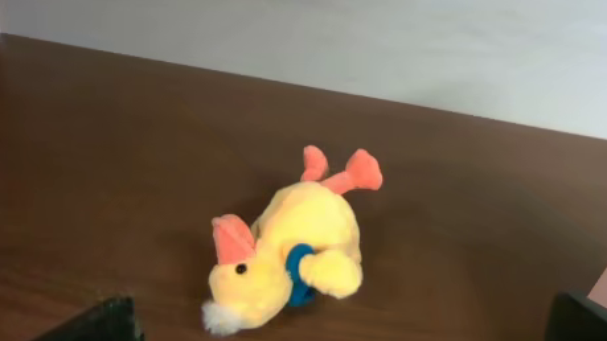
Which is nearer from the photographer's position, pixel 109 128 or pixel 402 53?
pixel 109 128

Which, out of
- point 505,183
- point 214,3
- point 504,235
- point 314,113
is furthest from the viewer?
point 214,3

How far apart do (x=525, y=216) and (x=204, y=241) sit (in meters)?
0.300

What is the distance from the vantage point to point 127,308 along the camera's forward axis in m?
0.096

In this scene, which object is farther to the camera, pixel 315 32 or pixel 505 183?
pixel 315 32

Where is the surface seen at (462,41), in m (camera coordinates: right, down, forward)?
(0.213, -0.172, 0.552)

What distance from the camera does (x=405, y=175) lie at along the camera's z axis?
1.463ft

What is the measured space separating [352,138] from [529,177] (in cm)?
20.8

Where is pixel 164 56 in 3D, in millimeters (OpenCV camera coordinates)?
(-201, -168, 651)

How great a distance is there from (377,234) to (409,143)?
0.593ft

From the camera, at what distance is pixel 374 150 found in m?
0.484

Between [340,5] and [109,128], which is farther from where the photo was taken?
[340,5]

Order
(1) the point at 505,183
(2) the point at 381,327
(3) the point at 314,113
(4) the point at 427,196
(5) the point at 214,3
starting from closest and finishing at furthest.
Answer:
(2) the point at 381,327 → (4) the point at 427,196 → (1) the point at 505,183 → (3) the point at 314,113 → (5) the point at 214,3

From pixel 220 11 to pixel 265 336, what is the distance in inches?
18.46

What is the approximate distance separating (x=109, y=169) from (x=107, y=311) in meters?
0.350

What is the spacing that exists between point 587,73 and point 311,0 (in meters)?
0.384

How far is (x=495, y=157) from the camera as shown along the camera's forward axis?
0.495 metres

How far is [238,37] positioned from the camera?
61.3cm

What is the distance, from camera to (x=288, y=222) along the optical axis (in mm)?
281

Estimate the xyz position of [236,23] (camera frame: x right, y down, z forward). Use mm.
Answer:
(-91, -204, 605)

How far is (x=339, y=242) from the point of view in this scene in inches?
11.17

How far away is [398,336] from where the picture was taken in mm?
279

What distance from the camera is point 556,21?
0.514 metres
